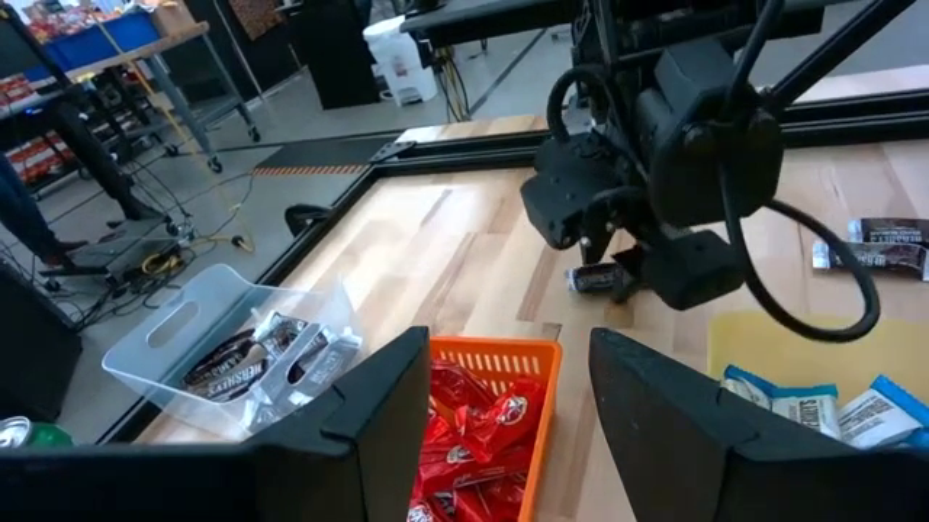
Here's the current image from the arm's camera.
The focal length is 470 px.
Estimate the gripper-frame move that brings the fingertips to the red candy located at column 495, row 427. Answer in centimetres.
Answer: right by 0.5, then down by 12.8, then forward by 13.1
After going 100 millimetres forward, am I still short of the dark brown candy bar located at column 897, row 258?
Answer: yes
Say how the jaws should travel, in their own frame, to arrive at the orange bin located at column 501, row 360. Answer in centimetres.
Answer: right by 1.2, then down by 12.0, then forward by 19.2
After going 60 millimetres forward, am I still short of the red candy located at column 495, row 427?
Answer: yes
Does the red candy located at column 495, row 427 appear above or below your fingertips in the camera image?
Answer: below
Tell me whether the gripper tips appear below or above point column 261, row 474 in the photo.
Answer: above
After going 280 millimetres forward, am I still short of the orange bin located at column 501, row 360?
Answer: no
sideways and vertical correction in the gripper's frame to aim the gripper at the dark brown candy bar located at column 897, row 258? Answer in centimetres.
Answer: right by 30.6, then down by 5.7
